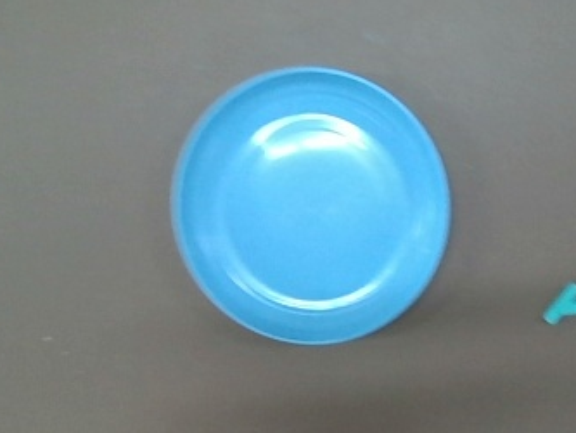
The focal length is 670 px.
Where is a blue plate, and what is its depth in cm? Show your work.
Position in the image: (312, 186)
Opposite edges: (173, 206), (448, 206)
Apparent span = 448 - 173 = 275 px
Actual span ≈ 19.8 cm
Depth = focal length · actual span / apparent span = 670 · 19.8 / 275 = 48.2 cm
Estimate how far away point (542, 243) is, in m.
0.502
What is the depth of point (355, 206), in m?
0.496
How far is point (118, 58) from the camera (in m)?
0.493
